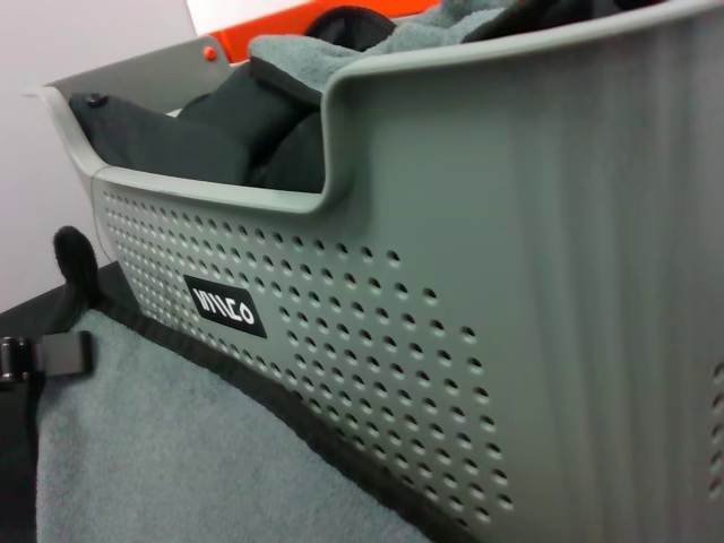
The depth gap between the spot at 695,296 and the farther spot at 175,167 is 12.5 cm.
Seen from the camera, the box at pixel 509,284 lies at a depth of 16.1 cm.
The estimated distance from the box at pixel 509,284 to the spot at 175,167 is 17.2 cm.
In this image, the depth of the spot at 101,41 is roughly 65.4 cm.
